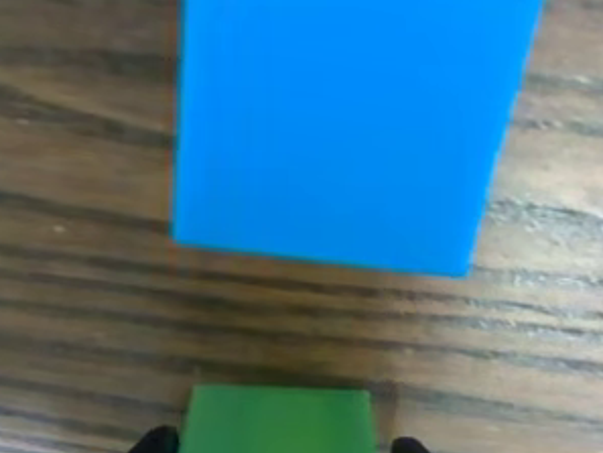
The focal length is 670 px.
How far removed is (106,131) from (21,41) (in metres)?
0.014

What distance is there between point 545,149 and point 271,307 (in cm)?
4.1

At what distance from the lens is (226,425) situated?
8.9 centimetres

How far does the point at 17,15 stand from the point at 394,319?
61mm

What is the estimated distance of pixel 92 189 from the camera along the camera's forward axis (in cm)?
8.5

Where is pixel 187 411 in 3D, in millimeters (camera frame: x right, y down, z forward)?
(-17, 28, 99)

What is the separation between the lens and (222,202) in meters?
0.061

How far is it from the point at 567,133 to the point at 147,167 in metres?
0.052

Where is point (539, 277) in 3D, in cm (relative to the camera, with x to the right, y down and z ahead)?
(3.2, 0.7, 9.0)

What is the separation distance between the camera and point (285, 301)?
0.091 metres

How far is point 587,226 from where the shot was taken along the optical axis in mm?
87

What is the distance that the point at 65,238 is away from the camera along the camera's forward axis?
0.287ft

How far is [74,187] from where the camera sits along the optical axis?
0.277 feet

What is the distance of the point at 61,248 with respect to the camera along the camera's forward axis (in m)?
0.088

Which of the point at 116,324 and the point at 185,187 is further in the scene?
the point at 116,324

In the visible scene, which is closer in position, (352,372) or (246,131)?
(246,131)

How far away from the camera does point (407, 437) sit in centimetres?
9.5

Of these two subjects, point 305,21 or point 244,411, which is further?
point 244,411

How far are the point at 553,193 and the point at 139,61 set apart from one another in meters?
0.053

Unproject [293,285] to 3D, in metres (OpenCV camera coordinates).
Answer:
(-0.001, 0.008, 0.090)

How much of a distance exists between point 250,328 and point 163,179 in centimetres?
2.4
